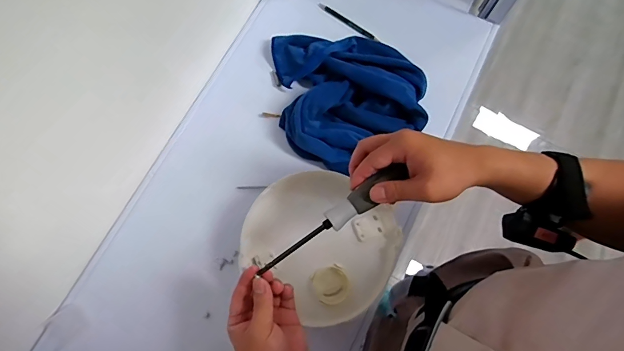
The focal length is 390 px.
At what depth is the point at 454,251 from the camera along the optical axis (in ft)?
5.464

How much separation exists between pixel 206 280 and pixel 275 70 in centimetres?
35.9

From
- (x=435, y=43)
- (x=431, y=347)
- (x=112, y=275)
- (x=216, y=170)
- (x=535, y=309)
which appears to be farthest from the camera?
(x=435, y=43)

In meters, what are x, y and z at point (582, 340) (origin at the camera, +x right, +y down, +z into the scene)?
(0.174, 0.106, 0.252)

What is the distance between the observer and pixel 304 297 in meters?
0.522

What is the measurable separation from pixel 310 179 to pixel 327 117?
139 mm

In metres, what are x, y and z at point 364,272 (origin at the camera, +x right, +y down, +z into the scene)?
(0.075, 0.138, 0.554)

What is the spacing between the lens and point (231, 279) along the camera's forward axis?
0.568m

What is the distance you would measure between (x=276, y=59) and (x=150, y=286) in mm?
406

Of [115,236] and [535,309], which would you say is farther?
[115,236]

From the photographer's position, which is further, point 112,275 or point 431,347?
point 112,275

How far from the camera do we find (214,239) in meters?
0.579

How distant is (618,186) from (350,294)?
328 millimetres

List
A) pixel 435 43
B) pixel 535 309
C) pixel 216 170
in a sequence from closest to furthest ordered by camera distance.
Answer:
pixel 535 309, pixel 216 170, pixel 435 43

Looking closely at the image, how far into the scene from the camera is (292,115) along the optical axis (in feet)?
1.977

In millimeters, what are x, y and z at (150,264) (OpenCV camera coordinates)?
(-228, 126, 547)

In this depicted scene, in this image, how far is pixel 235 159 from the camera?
62.0 centimetres

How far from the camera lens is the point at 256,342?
0.413 m

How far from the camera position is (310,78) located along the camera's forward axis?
2.182 feet

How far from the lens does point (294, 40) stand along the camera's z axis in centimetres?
67.3

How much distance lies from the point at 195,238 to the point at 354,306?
0.815 ft

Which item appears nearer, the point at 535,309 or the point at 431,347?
the point at 535,309

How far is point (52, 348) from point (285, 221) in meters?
0.349
